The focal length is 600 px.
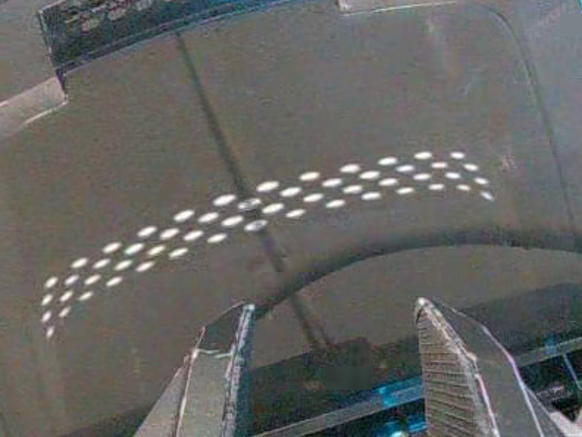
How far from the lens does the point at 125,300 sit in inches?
13.25

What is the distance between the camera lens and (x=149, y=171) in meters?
0.325

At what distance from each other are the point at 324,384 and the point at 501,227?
0.456ft

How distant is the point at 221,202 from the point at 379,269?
10.0 centimetres

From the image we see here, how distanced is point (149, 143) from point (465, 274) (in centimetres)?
19.6

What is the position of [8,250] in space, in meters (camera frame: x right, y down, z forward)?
(-0.160, 0.018, 0.327)

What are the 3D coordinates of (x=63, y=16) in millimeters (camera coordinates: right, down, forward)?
(-116, -103, 303)

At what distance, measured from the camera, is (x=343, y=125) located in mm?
330

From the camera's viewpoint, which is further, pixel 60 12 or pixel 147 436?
pixel 60 12

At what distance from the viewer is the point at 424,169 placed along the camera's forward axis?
0.341 metres

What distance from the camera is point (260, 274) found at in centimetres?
34.2

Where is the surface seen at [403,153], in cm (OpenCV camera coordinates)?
(6.2, -3.6, 33.8)

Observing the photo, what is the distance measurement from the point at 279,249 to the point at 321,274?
28mm

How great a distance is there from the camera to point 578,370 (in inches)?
13.77

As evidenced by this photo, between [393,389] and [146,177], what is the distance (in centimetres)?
19.0

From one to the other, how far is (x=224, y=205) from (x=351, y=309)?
0.097 m

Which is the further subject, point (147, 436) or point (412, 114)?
point (412, 114)

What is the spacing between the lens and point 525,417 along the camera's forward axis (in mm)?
76

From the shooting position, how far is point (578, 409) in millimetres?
343

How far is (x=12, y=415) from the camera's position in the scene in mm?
332

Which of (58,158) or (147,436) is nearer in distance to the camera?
(147,436)
